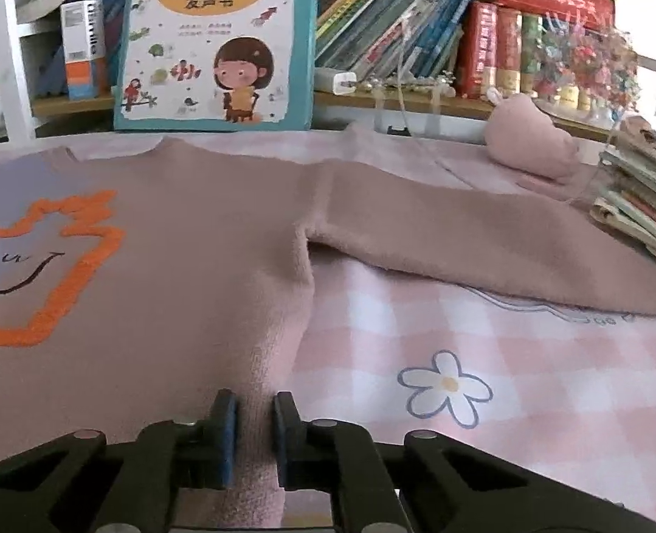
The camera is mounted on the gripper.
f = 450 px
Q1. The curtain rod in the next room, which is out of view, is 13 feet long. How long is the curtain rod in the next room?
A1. 13 feet

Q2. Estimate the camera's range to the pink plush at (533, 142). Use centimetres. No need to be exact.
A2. 43 cm

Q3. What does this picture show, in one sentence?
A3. A robot gripper is at the edge of a pink long-sleeved top laid on a checked cloth, with bookshelves behind it.

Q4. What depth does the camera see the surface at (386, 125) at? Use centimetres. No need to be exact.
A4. 54 cm

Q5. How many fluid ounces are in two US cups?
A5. 16 fluid ounces

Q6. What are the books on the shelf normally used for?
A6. They are used for reading.

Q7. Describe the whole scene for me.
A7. A dusty pink long-sleeved garment is spread out on a pink and white checked cloth with a flower on it, and two dark gripper jaws are at its lower edge. Behind it are shelves of books, a picture of a cartoon child in a teal border, and a pink plush toy.

